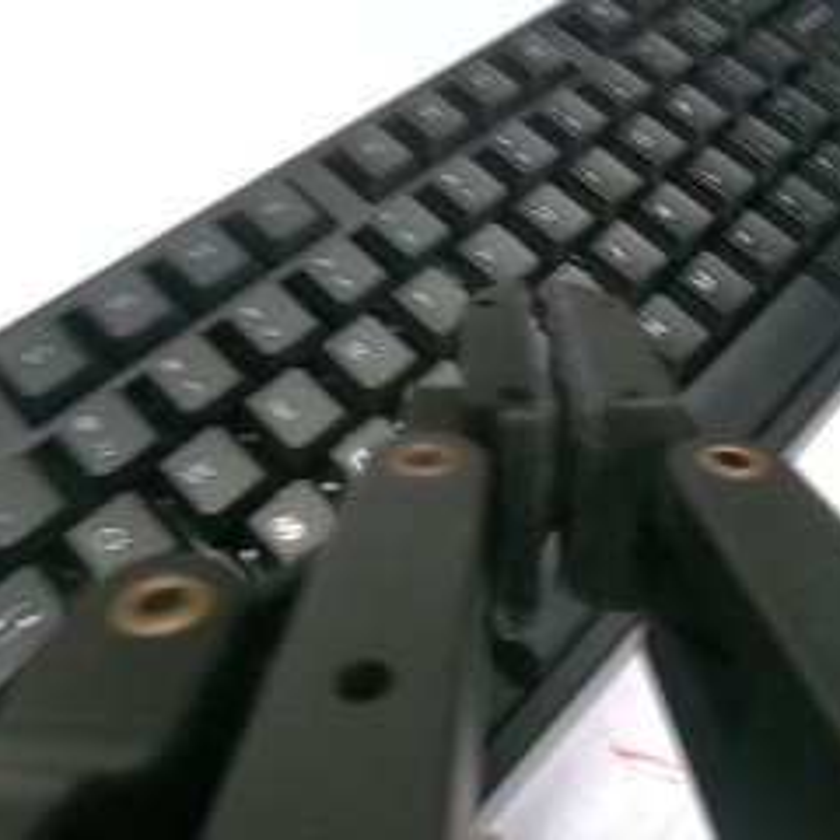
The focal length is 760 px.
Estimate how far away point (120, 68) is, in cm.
21.8
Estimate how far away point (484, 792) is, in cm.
12.4
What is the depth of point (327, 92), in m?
0.22
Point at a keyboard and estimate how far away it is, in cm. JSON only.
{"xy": [743, 159], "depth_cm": 19.7}
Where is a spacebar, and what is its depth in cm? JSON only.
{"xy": [747, 379], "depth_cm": 16.2}
